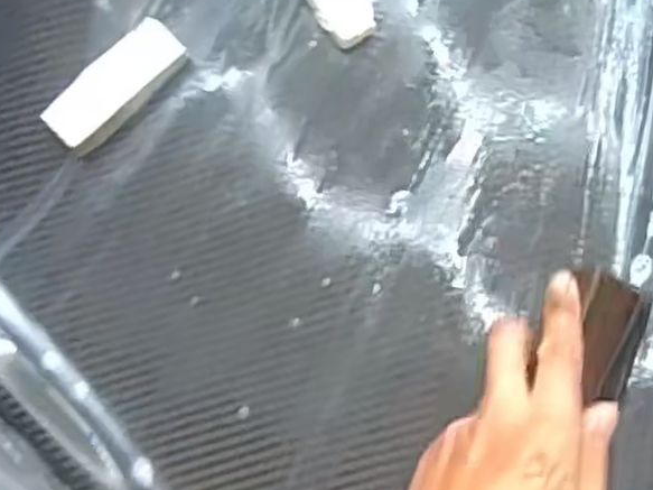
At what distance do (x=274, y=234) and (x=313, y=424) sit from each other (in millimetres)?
106

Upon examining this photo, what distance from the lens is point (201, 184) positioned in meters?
0.51

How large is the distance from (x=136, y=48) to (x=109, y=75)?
0.074ft

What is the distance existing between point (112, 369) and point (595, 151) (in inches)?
11.45

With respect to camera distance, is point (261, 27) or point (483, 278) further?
point (261, 27)

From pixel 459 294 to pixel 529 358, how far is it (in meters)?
0.07

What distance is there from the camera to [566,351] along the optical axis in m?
0.39

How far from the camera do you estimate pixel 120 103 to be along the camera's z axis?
51.4cm

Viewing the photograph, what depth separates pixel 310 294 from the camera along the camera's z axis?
478 millimetres

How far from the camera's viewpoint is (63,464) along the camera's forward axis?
47.5cm

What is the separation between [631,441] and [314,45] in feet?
0.91

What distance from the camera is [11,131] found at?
0.53m

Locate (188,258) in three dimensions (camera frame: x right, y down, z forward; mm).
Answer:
(-78, 8, 496)

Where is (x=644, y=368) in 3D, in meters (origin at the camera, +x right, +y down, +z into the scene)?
(0.160, 0.062, 0.440)

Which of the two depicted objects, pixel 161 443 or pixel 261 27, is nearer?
pixel 161 443

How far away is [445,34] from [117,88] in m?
0.20

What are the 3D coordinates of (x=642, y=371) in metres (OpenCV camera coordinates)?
(0.159, 0.064, 0.440)

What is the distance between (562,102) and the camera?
1.590ft

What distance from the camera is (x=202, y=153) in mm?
509

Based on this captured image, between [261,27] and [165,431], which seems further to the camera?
[261,27]

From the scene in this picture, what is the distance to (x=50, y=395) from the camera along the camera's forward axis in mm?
483
